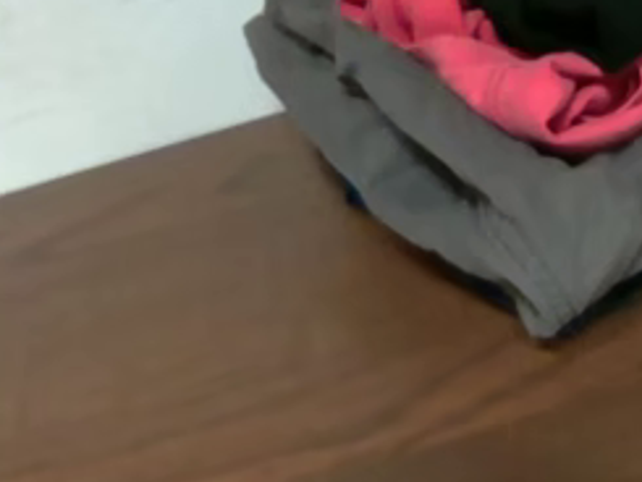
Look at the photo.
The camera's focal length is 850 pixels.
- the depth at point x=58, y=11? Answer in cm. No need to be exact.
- 56 centimeters
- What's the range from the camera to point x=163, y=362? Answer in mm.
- 412 millimeters
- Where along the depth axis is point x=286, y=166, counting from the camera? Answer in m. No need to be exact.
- 0.55 meters
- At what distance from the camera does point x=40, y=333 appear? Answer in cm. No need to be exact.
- 46 centimeters
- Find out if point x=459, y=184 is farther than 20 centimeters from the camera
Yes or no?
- yes
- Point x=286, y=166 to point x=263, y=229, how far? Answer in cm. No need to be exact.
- 7 centimeters
